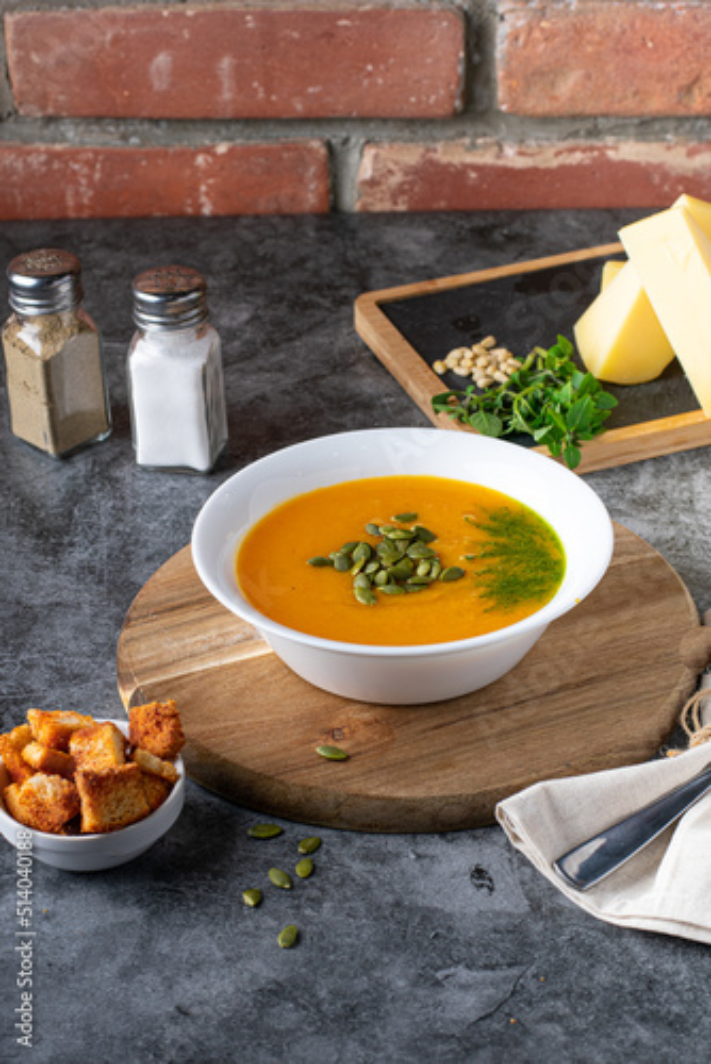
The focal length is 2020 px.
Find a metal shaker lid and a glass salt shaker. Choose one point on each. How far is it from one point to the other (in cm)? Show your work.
Metal shaker lid: at (45, 281), depth ≈ 101.1 cm
Glass salt shaker: at (175, 373), depth ≈ 100.9 cm
Gap in the image plane ≈ 8.0 cm
Depth gap = 101.1 - 100.9 = 0.2 cm
Distance = √(gap in the image plane² + depth gap²) = √(8.0² + 0.2²) = 8.0 cm
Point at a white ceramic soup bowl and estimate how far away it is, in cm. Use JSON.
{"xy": [388, 462], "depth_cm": 94.6}
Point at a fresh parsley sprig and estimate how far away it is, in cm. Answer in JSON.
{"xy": [537, 403], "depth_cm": 105.0}
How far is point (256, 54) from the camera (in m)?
1.257
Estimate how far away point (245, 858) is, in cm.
81.2
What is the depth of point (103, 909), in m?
0.792
